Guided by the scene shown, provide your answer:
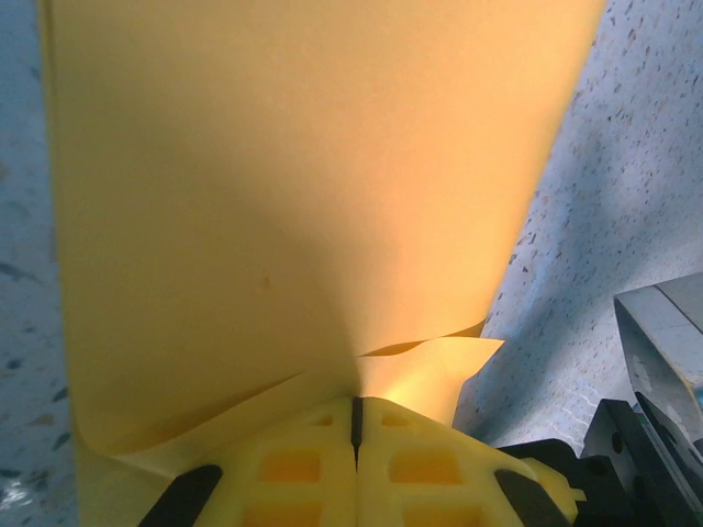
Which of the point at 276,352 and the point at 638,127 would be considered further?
the point at 638,127

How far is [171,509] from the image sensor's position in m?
0.05

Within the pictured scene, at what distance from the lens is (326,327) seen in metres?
0.08

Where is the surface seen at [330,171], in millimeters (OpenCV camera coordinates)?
(-3, -14, 64)

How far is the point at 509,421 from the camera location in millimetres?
180

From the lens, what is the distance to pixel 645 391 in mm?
116

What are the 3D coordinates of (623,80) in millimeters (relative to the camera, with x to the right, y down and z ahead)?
(74, -50, 116)

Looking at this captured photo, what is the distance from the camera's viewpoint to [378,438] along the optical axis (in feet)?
0.23

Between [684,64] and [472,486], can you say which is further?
[684,64]

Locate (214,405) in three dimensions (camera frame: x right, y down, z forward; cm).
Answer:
(-2.2, 2.3, 6.8)

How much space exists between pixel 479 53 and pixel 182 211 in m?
0.06

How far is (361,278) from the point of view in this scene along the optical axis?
78 millimetres

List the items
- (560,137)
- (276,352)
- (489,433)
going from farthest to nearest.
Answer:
(489,433) → (560,137) → (276,352)

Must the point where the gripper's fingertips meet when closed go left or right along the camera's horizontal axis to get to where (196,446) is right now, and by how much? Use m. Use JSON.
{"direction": "left", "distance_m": 0.026}

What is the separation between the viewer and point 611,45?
0.340 feet

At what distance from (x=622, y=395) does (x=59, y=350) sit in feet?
1.43

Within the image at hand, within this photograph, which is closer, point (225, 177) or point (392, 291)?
point (225, 177)

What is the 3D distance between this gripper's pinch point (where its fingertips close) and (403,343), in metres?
0.02

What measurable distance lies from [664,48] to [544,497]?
134mm

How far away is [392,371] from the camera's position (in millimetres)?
98

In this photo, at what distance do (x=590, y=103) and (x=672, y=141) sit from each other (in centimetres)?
8.8

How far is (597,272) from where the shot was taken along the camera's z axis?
174 mm

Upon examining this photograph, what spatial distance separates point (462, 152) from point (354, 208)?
2.7 cm

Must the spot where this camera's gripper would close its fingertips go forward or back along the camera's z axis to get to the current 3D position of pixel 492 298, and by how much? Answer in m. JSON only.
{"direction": "forward", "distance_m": 0.024}

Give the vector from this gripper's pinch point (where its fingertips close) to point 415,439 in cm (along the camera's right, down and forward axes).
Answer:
(1.0, -0.5, -2.2)

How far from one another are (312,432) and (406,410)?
20mm

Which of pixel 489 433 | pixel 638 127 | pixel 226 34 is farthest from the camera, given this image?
pixel 489 433
